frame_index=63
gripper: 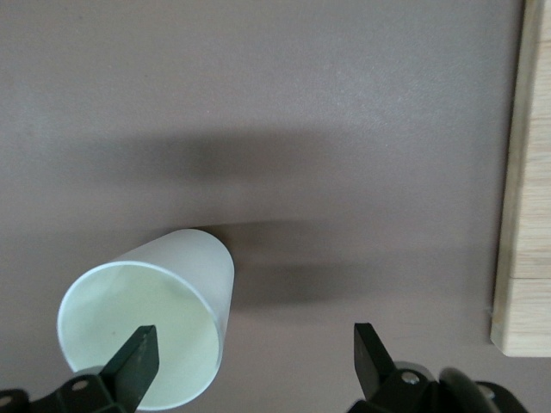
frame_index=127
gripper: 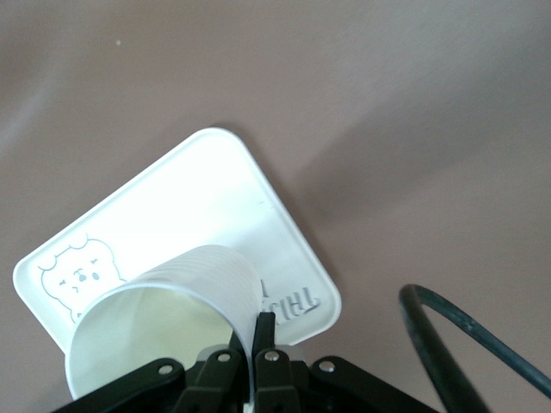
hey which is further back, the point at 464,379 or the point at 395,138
The point at 395,138
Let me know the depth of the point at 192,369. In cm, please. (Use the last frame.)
11.8 cm
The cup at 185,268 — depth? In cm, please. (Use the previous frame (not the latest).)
15.4 cm
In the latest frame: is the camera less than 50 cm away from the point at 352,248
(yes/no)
Yes
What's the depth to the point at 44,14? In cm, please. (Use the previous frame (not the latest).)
19.5 cm
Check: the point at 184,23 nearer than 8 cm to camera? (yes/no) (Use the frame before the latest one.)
No
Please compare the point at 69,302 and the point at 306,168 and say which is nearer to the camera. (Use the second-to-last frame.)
The point at 69,302
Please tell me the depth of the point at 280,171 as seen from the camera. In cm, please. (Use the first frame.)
20.7 cm
